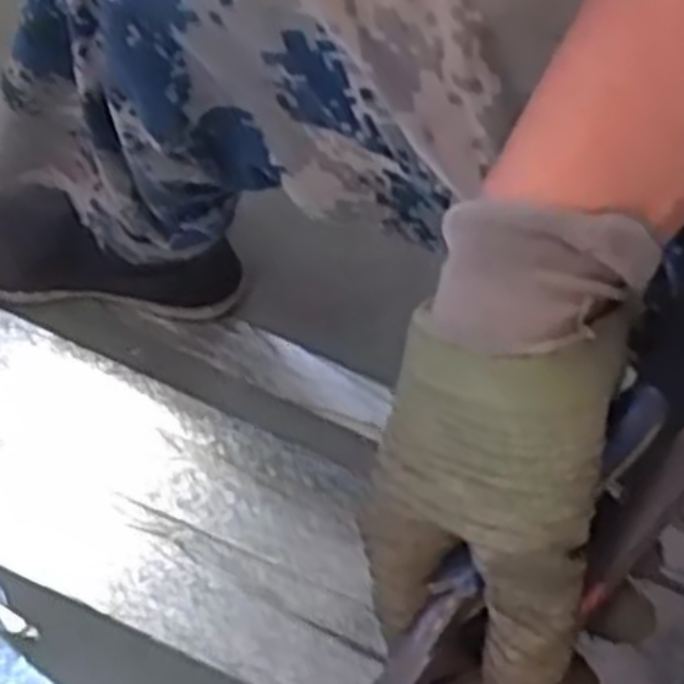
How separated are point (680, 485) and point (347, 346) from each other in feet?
1.79

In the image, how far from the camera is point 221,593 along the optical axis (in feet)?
2.60

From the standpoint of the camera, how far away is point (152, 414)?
2.781 ft

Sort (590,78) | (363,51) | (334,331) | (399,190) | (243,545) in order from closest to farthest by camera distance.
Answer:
(590,78), (363,51), (399,190), (243,545), (334,331)

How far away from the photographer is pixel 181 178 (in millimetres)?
577

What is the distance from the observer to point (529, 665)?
0.34m

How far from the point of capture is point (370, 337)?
92.6cm

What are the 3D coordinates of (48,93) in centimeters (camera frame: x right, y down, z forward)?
(-17.4, -14.8, 63.3)

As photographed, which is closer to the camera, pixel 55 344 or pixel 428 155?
pixel 428 155

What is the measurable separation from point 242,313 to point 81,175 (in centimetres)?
19.6

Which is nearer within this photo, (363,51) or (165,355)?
(363,51)

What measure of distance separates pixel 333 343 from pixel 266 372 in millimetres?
76

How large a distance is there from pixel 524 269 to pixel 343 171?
20.1 centimetres

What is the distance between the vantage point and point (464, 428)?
1.052 feet

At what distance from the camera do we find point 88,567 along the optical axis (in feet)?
2.61

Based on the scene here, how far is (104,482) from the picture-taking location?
0.82m

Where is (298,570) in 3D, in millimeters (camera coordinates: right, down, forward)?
(-32, 167, 801)

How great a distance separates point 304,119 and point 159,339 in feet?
1.43

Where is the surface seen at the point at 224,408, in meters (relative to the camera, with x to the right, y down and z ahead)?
(-0.093, 0.053, 0.859)

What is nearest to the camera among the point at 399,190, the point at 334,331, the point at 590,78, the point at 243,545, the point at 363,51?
the point at 590,78

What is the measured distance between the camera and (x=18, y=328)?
2.864 ft

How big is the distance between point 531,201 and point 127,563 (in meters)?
0.56

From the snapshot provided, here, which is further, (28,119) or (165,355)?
(165,355)
